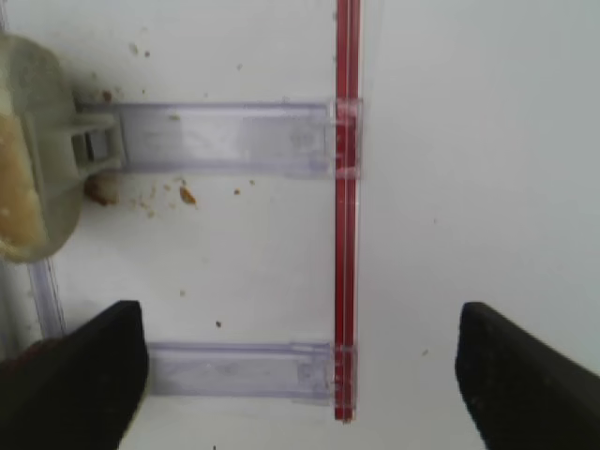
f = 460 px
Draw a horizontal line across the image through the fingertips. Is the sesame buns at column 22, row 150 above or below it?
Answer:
Above.
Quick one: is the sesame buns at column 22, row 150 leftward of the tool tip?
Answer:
Yes.
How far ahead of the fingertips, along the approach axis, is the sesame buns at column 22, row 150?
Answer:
4.8cm.
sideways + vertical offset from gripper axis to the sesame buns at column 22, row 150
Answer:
9.0cm to the left, 3.8cm up.
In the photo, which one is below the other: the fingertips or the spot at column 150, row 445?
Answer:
The spot at column 150, row 445.
